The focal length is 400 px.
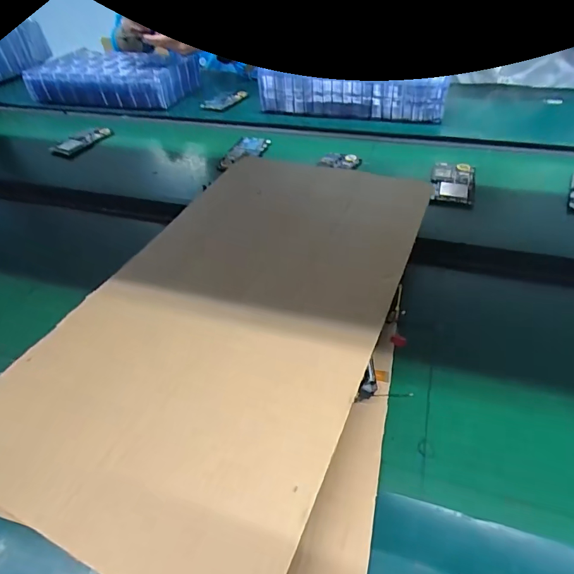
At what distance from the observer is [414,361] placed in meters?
0.411

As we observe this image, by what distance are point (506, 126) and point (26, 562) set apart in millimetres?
1163

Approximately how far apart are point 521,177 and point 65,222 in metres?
0.921

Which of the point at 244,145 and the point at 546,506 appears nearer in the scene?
the point at 546,506

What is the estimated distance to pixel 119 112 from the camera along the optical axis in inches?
34.12

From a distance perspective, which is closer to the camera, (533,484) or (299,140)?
(533,484)

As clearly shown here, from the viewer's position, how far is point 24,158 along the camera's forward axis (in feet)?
2.792

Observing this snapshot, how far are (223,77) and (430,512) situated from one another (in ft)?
3.733

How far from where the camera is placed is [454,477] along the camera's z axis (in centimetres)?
32.8

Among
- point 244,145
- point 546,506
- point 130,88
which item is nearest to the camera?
point 546,506

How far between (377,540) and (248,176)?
458 millimetres

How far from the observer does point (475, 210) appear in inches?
23.36

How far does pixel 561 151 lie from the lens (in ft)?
2.235

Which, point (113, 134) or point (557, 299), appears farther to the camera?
point (113, 134)

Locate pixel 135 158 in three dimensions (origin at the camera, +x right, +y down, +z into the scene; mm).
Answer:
(-304, -258, 810)

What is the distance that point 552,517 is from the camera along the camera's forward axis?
30.2 centimetres

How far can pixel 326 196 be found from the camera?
51.6cm

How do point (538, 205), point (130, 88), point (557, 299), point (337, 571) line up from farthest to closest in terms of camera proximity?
point (130, 88)
point (538, 205)
point (557, 299)
point (337, 571)

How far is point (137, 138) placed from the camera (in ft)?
2.654

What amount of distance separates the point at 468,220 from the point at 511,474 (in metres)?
0.365

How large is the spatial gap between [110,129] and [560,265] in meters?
0.807

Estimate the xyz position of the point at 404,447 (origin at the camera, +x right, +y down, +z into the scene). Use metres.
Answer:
(0.101, 0.137, 0.345)

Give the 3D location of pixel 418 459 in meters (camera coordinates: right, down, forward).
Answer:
(0.110, 0.145, 0.339)
